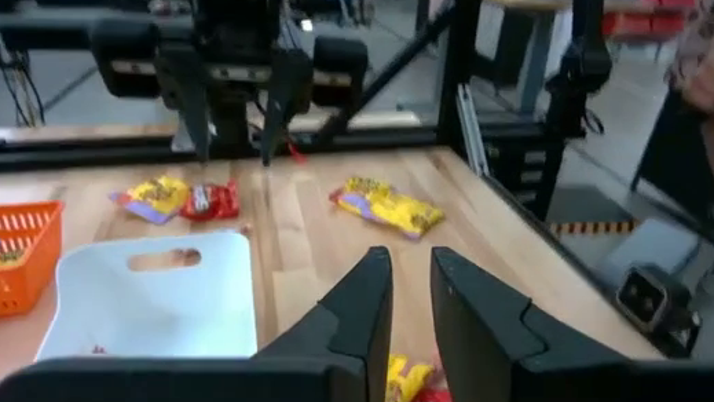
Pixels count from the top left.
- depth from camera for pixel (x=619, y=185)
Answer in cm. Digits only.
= 260.6
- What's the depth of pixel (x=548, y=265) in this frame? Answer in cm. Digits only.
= 48.6
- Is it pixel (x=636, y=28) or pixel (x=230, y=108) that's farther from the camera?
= pixel (x=636, y=28)
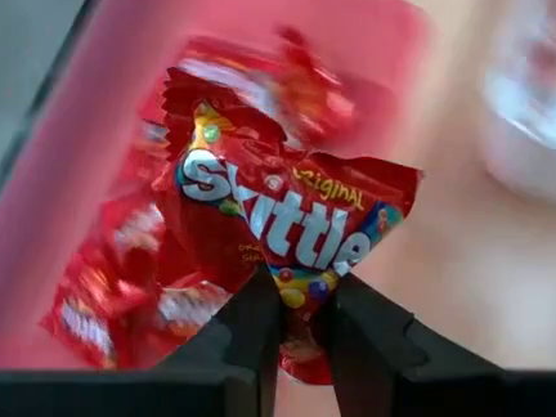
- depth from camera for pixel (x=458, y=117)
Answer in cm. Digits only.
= 23.8
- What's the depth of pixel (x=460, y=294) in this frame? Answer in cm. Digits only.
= 22.0
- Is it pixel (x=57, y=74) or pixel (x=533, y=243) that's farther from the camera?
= pixel (x=57, y=74)
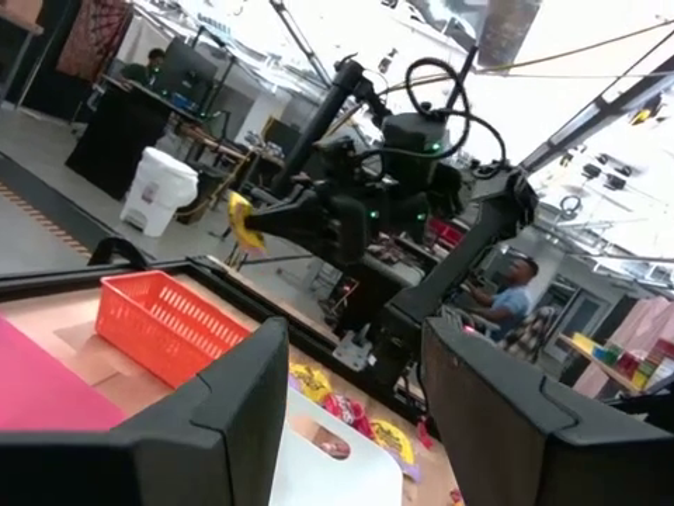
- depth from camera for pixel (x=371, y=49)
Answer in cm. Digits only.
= 438.4
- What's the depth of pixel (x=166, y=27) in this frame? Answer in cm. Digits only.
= 479.0
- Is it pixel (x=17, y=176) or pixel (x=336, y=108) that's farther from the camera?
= pixel (x=17, y=176)
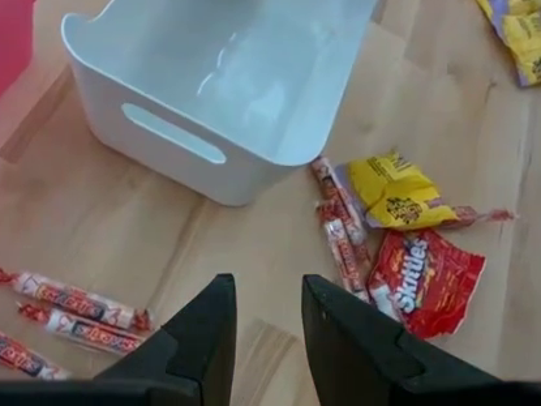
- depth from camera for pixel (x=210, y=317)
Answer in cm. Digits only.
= 7.8
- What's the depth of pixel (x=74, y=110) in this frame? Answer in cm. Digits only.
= 25.9
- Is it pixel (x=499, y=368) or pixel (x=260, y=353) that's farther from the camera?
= pixel (x=499, y=368)
